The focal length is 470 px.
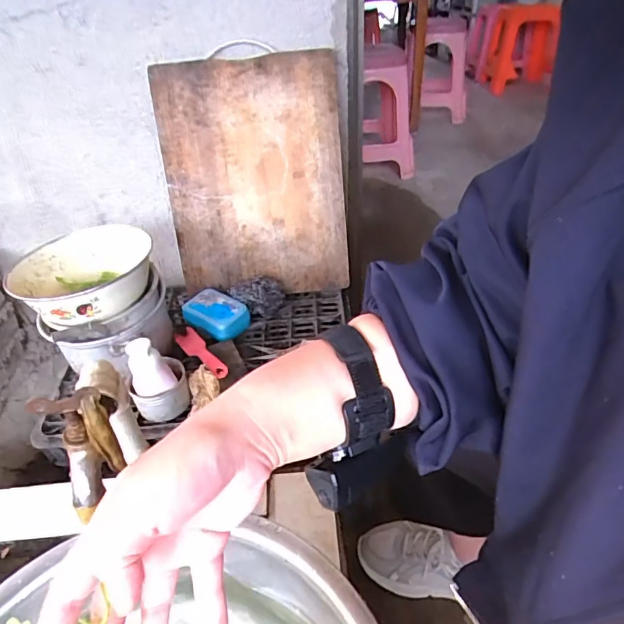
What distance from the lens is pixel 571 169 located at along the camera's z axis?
0.199 metres

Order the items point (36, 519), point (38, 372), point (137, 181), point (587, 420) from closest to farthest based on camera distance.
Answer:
point (587, 420), point (36, 519), point (137, 181), point (38, 372)

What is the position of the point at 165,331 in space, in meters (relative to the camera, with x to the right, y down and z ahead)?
(-0.240, 0.032, 0.777)

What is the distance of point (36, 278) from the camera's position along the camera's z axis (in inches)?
27.99

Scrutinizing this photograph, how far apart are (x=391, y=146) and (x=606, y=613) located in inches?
82.76

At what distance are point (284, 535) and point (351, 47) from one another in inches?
29.53

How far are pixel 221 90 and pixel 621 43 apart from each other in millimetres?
706

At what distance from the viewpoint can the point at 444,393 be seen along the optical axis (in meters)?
0.281

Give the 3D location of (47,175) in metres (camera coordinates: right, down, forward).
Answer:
(-0.495, -0.254, 0.886)

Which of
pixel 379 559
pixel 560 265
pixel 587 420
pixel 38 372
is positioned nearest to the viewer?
pixel 560 265

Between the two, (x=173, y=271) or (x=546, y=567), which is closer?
(x=546, y=567)

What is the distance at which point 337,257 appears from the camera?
88.0 centimetres

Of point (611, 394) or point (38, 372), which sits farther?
point (38, 372)

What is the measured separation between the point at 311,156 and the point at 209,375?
1.361ft

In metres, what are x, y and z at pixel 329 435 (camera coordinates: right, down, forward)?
(0.011, 0.074, 0.285)

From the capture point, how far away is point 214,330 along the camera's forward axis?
2.614ft

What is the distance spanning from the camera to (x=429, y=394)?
0.939 ft

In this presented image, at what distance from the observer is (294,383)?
0.273 m

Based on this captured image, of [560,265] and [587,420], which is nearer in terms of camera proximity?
[560,265]

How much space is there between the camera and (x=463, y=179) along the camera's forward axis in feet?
6.856

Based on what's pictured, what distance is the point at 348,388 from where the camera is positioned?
0.930 ft

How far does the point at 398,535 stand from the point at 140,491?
2.043ft

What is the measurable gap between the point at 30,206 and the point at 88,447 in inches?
31.13
